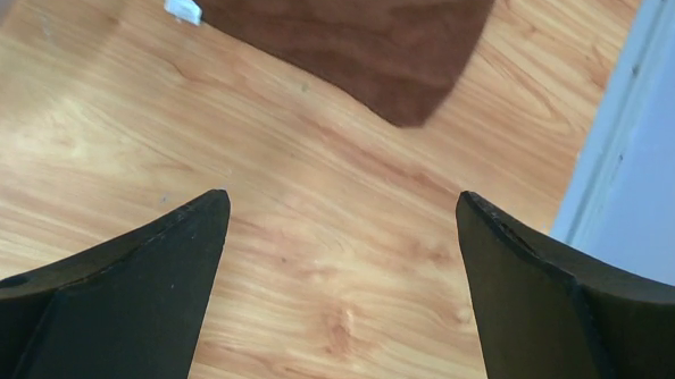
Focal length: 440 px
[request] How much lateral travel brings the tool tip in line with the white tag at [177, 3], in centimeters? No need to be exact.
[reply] 12 left
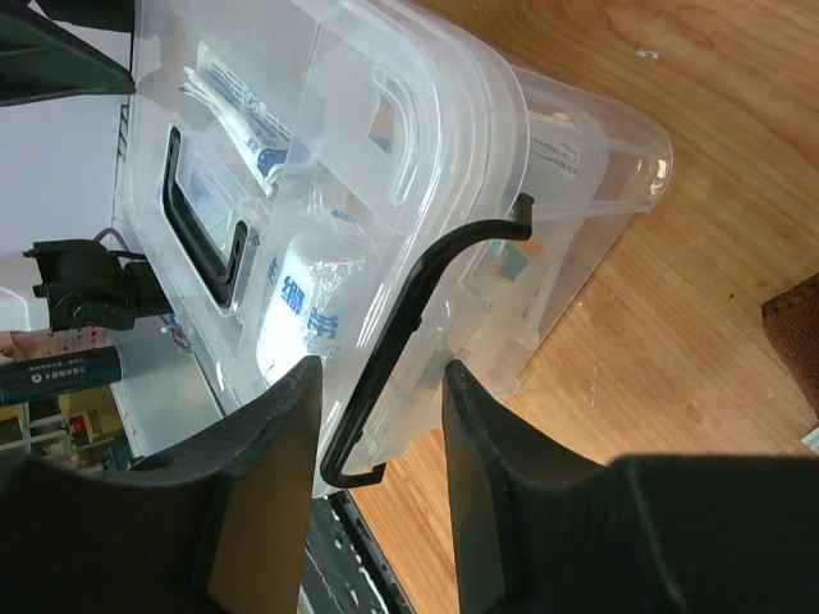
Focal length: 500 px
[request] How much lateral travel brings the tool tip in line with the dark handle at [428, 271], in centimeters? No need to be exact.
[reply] 1 right
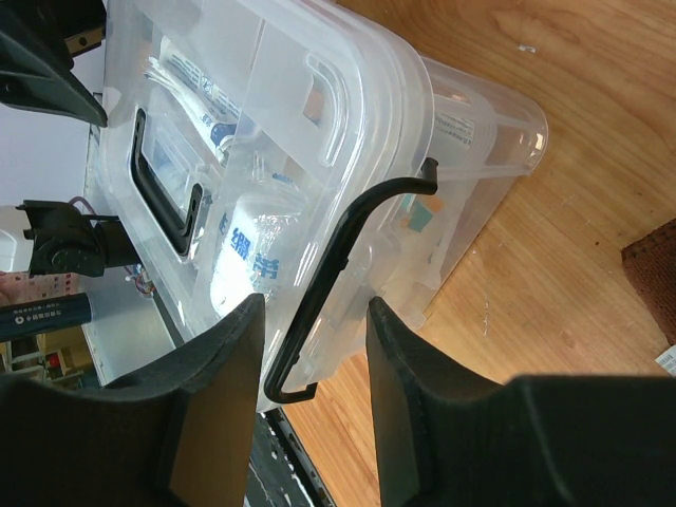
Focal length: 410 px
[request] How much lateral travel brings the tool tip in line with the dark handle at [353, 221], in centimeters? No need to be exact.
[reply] 1 right
